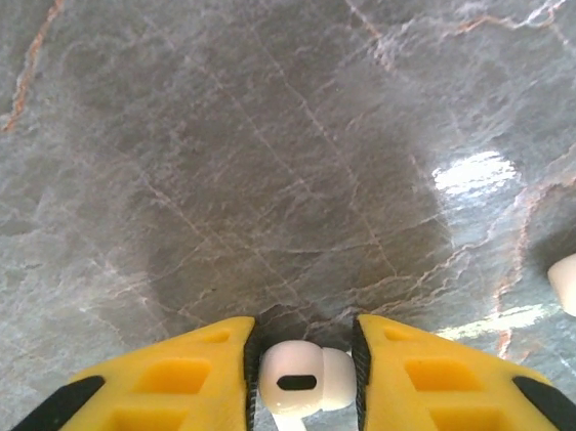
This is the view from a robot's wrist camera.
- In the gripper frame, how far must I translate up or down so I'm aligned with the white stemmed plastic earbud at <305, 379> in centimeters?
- Down: 0.7 centimetres.
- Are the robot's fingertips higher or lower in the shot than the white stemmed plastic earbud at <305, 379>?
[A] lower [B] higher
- [B] higher
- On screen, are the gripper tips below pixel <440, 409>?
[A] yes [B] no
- [B] no
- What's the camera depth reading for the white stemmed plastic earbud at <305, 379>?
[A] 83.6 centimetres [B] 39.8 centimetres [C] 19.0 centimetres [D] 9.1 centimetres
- [D] 9.1 centimetres
